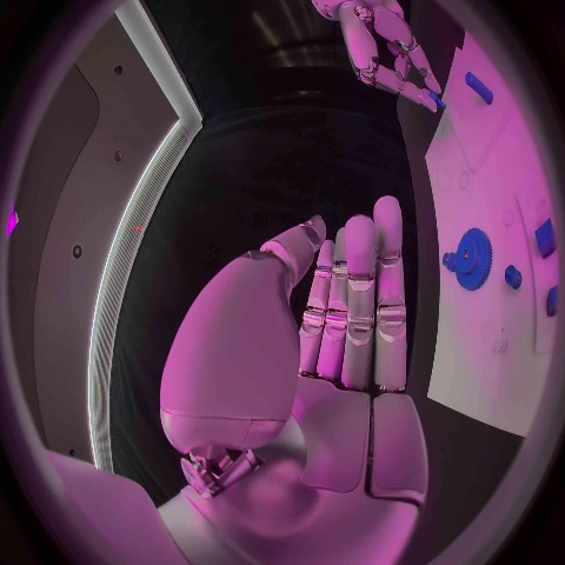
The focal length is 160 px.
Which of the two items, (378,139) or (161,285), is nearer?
(378,139)

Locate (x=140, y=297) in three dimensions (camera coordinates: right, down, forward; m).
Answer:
(-0.962, 0.077, 0.813)

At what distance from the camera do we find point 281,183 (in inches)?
26.69

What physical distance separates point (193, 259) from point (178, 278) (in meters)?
0.131

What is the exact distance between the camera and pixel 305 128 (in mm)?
702

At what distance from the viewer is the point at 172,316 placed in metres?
0.720

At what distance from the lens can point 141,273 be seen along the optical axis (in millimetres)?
866

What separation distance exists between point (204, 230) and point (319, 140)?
69.4 centimetres

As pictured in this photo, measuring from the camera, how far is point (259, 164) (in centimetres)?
74.1

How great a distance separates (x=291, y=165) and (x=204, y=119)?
115.5cm

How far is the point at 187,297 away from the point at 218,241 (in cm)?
27.3

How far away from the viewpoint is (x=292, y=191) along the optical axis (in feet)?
2.144

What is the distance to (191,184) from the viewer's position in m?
0.901

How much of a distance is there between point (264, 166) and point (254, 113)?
488 millimetres

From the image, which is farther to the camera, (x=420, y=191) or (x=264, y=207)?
(x=264, y=207)

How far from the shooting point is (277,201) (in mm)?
666

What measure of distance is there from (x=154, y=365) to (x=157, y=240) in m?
0.658

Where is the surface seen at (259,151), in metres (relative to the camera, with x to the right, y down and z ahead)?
(-0.137, -0.578, 0.761)

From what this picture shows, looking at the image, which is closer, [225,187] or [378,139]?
[378,139]

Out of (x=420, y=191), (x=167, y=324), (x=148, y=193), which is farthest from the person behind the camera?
(x=148, y=193)

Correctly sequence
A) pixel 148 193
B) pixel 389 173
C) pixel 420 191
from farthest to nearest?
1. pixel 148 193
2. pixel 389 173
3. pixel 420 191

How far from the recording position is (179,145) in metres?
1.055

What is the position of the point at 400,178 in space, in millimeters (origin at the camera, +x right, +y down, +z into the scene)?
(499, -359, 524)
